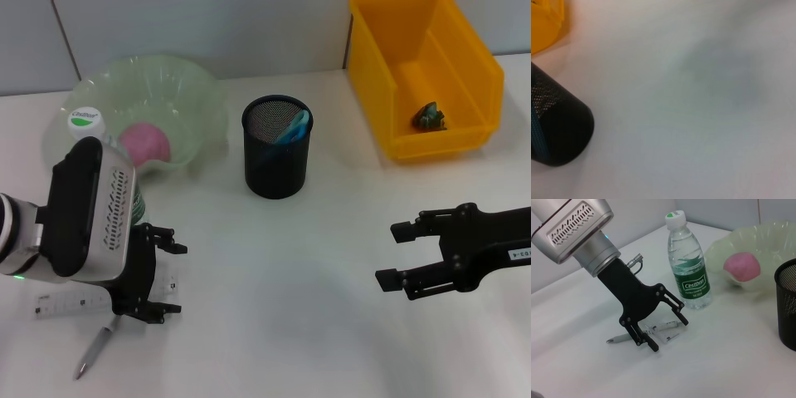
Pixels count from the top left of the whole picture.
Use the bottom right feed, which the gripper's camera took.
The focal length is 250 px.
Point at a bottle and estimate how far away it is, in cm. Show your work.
Position in the image: (688, 265)
Opposite edges: (673, 211), (699, 308)
Size in the image = √((699 − 673)² + (308 − 211)²) = 100 px
True size ≈ 18.1 cm
Depth = focal length × true size ÷ size in the image = 250 × 18.1 ÷ 100 = 45.2 cm
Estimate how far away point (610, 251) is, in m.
0.354
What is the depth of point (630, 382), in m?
0.387
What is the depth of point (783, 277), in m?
0.340
